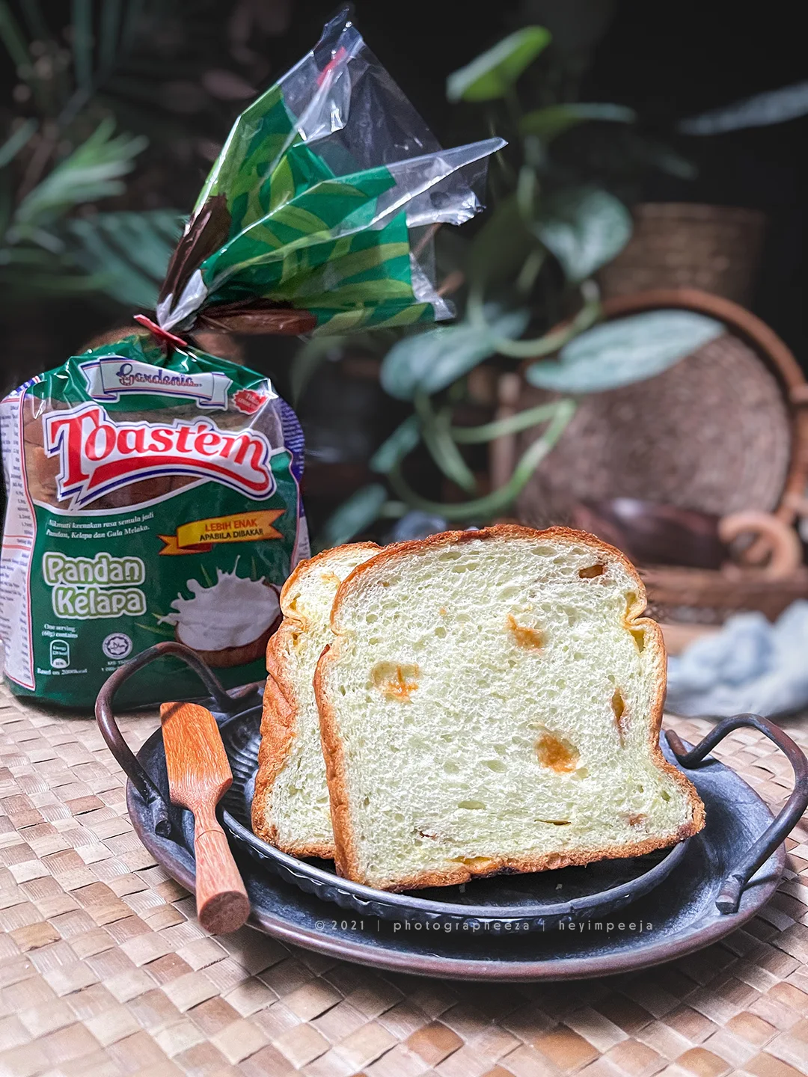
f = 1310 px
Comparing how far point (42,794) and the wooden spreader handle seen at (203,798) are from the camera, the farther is point (42,794).
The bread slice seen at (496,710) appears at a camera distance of 16.5 inches.
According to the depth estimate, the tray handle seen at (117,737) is 16.6 inches from the camera.
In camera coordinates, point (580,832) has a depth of 16.1 inches.
